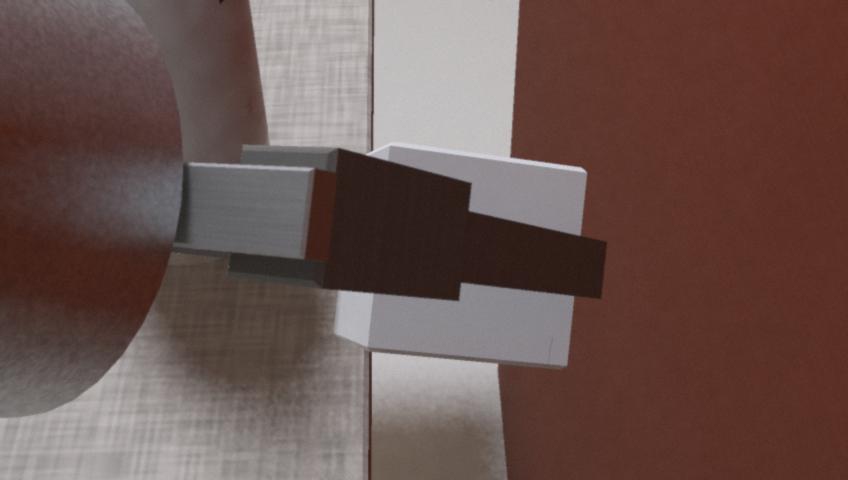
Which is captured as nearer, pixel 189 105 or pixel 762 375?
pixel 762 375

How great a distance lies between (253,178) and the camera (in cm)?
15.5

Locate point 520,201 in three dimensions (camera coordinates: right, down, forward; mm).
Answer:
(23, -9, 269)

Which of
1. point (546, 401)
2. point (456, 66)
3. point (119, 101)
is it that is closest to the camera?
point (119, 101)

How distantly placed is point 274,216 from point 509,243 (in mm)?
79

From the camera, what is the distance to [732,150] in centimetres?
33.0

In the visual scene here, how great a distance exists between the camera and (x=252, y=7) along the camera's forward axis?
2.030ft

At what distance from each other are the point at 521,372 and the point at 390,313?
0.76m

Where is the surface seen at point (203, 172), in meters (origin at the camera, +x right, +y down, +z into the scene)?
(-0.031, -0.010, 0.161)

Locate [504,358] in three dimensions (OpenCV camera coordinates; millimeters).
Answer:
(19, 28, 268)

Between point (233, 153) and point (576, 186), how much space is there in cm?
21.7

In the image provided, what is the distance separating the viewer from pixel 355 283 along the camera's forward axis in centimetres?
16.2

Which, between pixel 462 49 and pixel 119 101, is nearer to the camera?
pixel 119 101

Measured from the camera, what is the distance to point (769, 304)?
0.983 ft

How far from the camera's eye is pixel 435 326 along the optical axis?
0.865ft

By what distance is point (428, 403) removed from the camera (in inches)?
49.93

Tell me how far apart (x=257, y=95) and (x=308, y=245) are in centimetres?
31.9

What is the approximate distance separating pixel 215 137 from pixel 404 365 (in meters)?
0.89

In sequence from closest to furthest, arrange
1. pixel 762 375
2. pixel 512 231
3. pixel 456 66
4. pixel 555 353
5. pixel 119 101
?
1. pixel 119 101
2. pixel 512 231
3. pixel 555 353
4. pixel 762 375
5. pixel 456 66

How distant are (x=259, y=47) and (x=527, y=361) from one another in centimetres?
36.7

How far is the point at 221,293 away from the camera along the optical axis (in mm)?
474

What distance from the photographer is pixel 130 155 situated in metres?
0.15
